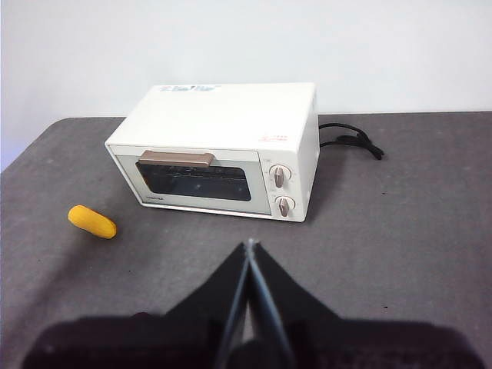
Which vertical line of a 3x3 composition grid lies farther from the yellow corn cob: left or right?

Right

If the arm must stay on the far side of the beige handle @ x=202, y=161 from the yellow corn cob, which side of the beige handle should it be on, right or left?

Right

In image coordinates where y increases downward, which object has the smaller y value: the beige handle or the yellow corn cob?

The beige handle

